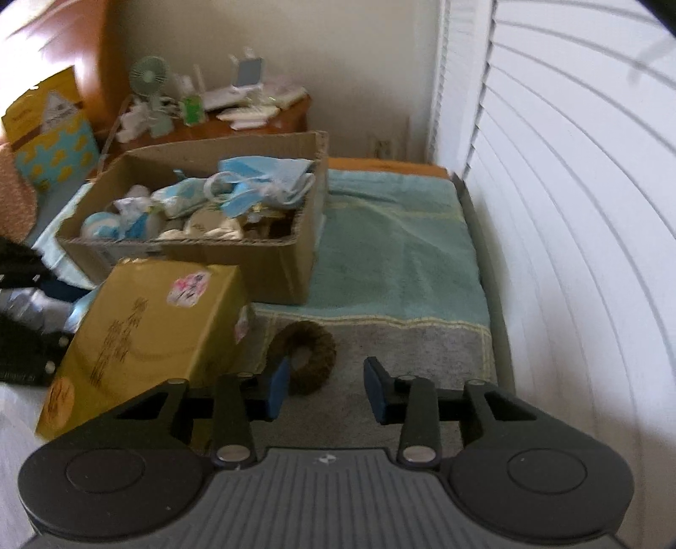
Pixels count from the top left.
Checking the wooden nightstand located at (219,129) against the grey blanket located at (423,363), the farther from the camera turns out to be the wooden nightstand.
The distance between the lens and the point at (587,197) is 11.4 cm.
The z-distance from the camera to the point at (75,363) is 13.0 cm.
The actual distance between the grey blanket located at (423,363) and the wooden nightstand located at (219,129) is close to 64.6 cm.
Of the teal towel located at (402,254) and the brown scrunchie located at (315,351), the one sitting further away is the teal towel.
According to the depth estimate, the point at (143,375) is 12.7 cm from the camera.
